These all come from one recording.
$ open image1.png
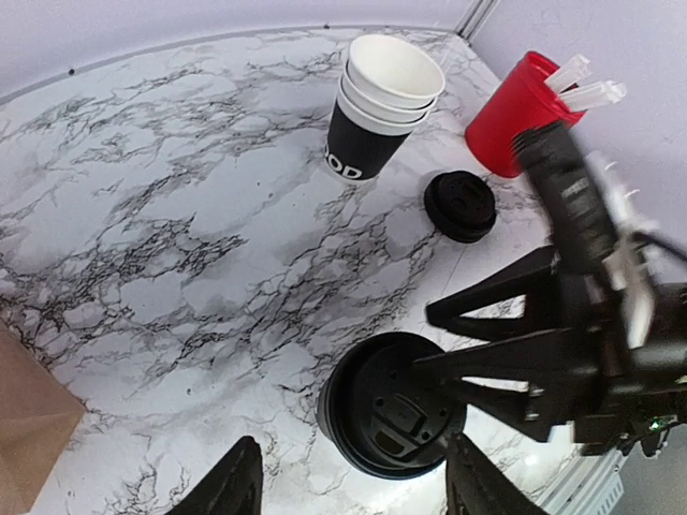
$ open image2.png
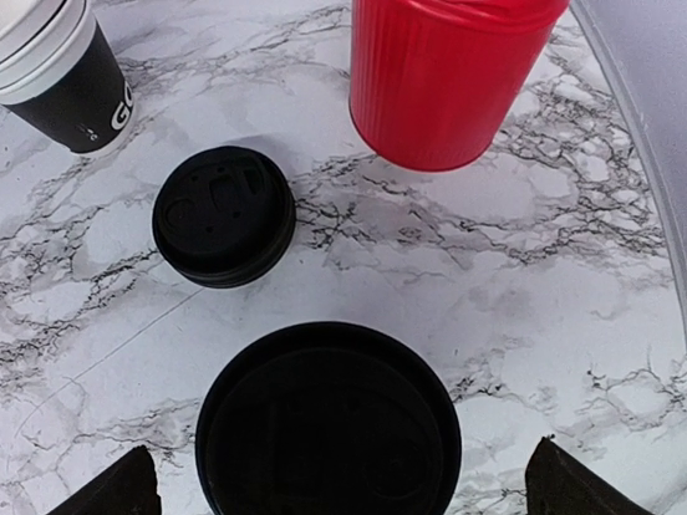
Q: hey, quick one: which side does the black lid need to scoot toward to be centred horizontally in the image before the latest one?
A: left
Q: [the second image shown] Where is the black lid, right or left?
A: left
